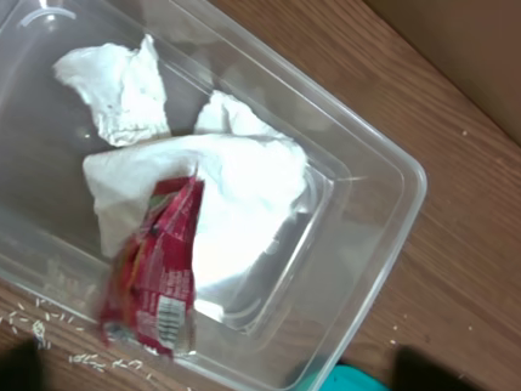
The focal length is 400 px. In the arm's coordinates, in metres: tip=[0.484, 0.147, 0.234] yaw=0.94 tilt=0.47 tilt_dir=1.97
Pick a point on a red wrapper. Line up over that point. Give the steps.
Red wrapper: at (146, 317)
Spot straight below the gripper: (166, 280)
Gap right in the picture ≈ -0.010 m
Gap up in the picture ≈ -0.017 m
Picture right, in the arm's axes = (cos(yaw), sin(yaw)) = (cos(0.94), sin(0.94)) = (0.590, 0.808)
Picture up, in the arm's axes = (-sin(yaw), cos(yaw)) = (-0.808, 0.590)
Move = gap right × picture right + gap up × picture up = -0.010 × (0.590, 0.808) + (-0.017) × (-0.808, 0.590) = (0.008, -0.018) m
Goal = tip + move = (0.484, 0.147) + (0.008, -0.018) = (0.492, 0.129) m
Distance to move = √(0.008² + (-0.018)²) = 0.01970 m
Lined up already (within 0.02 m)? 0.01970 < 0.02, so yes
